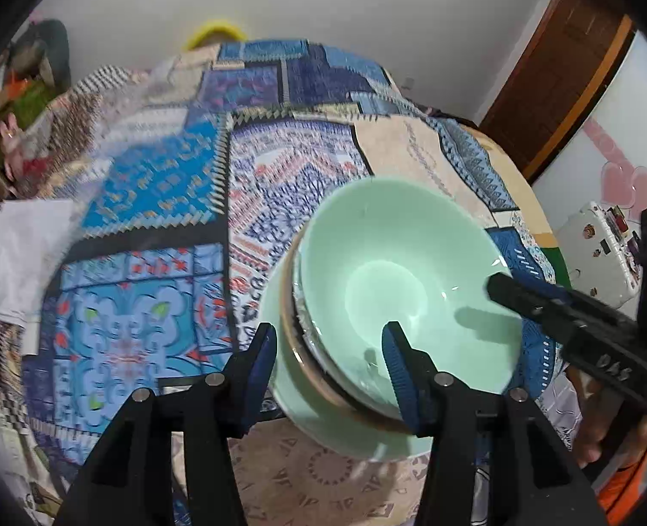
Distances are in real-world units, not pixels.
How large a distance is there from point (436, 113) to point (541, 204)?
2.682ft

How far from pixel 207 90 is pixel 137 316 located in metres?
0.552

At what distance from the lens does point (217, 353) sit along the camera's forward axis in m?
0.179

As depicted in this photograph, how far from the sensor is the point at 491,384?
4.83 inches

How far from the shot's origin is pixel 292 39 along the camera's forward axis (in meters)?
0.574

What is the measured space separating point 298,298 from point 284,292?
0.066 feet

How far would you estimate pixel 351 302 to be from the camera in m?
0.159

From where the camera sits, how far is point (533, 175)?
993mm

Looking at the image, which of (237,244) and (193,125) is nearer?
(237,244)

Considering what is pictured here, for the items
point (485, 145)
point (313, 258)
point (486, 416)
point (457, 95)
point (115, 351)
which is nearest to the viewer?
point (486, 416)

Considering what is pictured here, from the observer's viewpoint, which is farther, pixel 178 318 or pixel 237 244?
pixel 237 244

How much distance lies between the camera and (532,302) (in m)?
0.110

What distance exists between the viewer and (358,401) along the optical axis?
105 mm

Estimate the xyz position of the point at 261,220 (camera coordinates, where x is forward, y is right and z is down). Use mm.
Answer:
(237, -58, -40)

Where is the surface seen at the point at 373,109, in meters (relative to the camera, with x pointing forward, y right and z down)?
(0.476, 0.103, -0.320)

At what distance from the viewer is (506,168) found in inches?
14.72

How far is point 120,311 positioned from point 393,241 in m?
0.226

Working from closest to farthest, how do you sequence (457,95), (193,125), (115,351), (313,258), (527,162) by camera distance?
(313,258) → (115,351) → (193,125) → (527,162) → (457,95)

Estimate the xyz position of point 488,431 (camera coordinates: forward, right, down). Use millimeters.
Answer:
(60, 53, 55)

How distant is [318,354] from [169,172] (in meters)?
0.271

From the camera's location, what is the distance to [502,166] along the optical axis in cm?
37.3

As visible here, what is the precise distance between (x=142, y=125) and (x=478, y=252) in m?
0.573

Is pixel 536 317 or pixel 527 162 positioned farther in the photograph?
pixel 527 162
